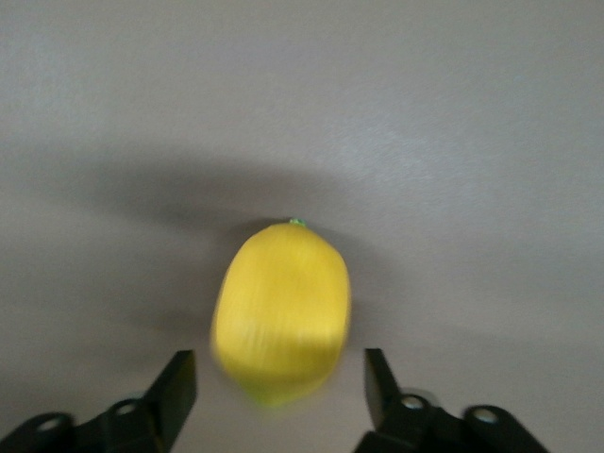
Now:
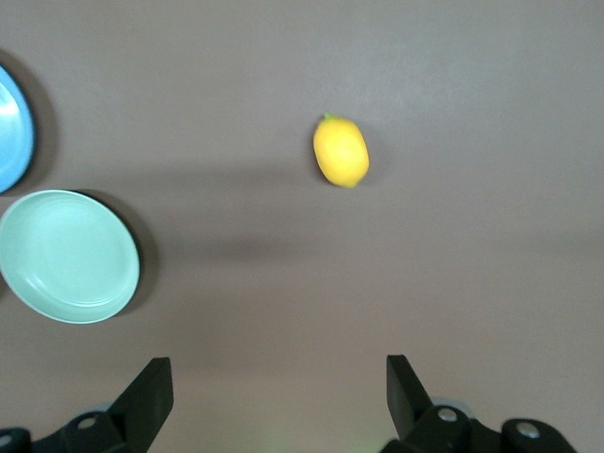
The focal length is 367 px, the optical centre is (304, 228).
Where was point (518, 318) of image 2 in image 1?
out of view
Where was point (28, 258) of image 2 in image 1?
out of view
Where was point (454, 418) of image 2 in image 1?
on the gripper
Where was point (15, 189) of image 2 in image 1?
out of view
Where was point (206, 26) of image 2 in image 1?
out of view
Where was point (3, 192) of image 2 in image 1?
out of view
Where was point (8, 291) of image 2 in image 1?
out of view
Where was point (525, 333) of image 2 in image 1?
out of view
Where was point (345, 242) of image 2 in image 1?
out of view
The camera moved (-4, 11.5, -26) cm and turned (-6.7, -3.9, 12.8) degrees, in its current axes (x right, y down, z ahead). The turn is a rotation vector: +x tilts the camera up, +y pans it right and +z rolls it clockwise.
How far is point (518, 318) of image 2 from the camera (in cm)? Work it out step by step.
Same point in image 1: out of view, so can't triangulate
Estimated depth ≈ 52.1 cm
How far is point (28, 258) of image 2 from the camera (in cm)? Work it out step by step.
Same point in image 1: out of view, so can't triangulate
Estimated depth ≈ 51.9 cm
